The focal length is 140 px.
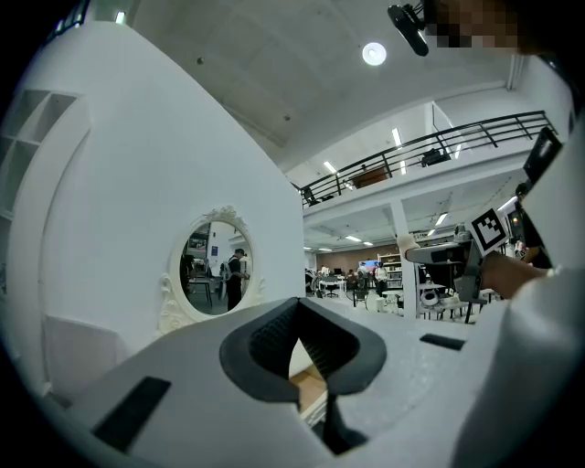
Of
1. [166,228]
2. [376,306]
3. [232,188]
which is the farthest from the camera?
[376,306]

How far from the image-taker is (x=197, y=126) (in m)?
0.731

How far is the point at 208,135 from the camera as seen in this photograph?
0.795 metres

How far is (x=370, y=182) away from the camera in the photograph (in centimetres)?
289.2

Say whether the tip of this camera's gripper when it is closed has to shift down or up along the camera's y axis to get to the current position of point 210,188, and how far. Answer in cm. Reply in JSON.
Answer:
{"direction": "up", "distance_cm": 32.2}

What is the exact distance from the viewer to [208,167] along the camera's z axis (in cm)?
77.6

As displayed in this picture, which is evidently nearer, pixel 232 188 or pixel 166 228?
pixel 166 228

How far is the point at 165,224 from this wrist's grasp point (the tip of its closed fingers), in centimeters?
81.1

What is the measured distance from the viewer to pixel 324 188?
386.4cm

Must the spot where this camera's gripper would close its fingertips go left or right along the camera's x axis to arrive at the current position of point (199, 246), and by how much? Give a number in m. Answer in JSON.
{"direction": "left", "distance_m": 0.554}

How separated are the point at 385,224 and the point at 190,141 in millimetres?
4898

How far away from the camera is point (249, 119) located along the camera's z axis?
3.708 metres

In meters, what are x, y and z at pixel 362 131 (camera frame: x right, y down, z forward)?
(2.272, -3.367, 3.747)

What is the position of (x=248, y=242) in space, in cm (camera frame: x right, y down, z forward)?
(-32.1, 7.8, 92.7)

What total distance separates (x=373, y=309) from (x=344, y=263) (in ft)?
8.249

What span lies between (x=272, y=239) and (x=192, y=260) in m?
0.598

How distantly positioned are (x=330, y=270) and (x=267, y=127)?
6.255 m

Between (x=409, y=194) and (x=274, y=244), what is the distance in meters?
2.702

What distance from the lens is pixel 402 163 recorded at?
8.658 ft

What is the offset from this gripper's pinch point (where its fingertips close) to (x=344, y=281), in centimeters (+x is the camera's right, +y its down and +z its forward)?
(210.4, 206.2, 539.2)

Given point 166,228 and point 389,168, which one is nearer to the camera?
point 166,228

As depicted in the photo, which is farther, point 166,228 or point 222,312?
point 222,312

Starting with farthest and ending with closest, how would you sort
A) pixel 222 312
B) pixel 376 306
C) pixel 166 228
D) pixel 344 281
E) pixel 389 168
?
pixel 344 281 > pixel 376 306 > pixel 389 168 > pixel 222 312 > pixel 166 228

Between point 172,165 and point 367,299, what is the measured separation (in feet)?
18.205

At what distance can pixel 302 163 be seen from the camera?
4.734 metres

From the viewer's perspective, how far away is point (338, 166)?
5.418 metres

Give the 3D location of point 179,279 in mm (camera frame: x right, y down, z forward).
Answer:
(-592, 247, 570)
